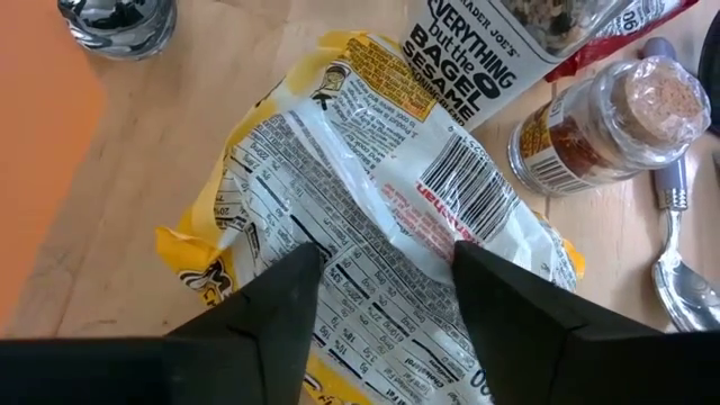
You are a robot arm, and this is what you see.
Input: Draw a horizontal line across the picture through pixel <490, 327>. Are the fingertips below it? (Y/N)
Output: N.
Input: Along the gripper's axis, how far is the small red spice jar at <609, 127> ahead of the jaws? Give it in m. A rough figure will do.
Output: Around 0.02 m forward.
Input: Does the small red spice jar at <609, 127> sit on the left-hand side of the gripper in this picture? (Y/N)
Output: N
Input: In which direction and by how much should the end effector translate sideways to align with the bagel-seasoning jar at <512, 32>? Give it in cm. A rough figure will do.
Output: About 3 cm to the right, I think.
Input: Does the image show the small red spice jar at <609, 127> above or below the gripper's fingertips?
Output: The small red spice jar at <609, 127> appears above the gripper's fingertips in the image.
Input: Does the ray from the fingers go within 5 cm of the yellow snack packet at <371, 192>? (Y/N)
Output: Y
